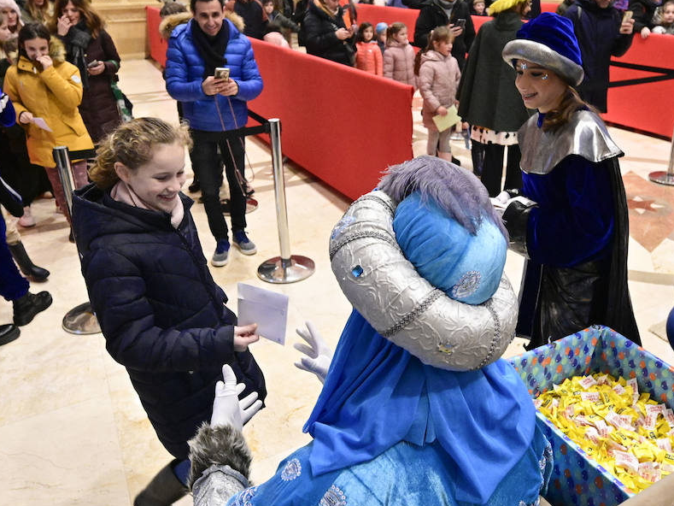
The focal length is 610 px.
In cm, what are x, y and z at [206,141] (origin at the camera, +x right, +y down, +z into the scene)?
(-81, -70, 388)

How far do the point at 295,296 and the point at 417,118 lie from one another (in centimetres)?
462

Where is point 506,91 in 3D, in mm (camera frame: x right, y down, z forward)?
(1172, -1105, 4152)

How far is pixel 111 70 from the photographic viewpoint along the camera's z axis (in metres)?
4.88

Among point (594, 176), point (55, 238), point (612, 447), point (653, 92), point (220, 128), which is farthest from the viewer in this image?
point (653, 92)

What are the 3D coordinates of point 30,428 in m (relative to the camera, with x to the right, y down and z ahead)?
(-1.39, 0.80, 2.88)

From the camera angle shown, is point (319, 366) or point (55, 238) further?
point (55, 238)

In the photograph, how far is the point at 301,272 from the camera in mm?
4121

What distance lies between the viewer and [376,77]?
441cm

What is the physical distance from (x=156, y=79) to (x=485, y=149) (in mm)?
8177

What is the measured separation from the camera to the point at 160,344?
167 centimetres

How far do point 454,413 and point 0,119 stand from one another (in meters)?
3.55

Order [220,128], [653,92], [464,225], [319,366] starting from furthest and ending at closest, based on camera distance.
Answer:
[653,92] > [220,128] > [319,366] > [464,225]

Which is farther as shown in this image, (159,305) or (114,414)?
(114,414)

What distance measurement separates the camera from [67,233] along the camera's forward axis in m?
4.94

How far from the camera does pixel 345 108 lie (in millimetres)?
4916

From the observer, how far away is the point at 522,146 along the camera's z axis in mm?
2295

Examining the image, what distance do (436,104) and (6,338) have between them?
3546mm

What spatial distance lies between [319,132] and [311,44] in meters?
1.18

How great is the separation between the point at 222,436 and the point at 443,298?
72 centimetres

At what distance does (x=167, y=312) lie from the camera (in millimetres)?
1786

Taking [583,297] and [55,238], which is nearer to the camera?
[583,297]

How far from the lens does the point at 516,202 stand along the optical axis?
7.42 feet
